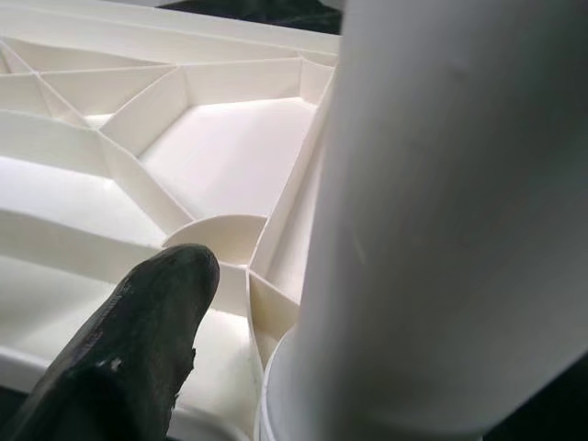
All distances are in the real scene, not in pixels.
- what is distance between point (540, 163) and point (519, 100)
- 11mm
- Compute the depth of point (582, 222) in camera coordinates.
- 63mm
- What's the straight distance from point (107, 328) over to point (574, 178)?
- 82mm
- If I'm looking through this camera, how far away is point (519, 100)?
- 62mm
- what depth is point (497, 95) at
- 64mm
